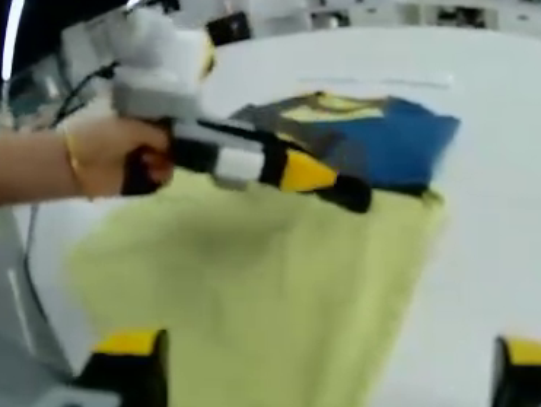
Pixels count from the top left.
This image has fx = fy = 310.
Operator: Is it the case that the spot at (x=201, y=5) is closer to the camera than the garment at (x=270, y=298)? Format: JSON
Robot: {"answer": false}
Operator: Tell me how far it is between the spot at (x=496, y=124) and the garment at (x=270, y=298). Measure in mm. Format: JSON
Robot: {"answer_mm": 322}
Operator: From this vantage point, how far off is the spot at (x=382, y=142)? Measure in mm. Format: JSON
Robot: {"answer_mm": 309}
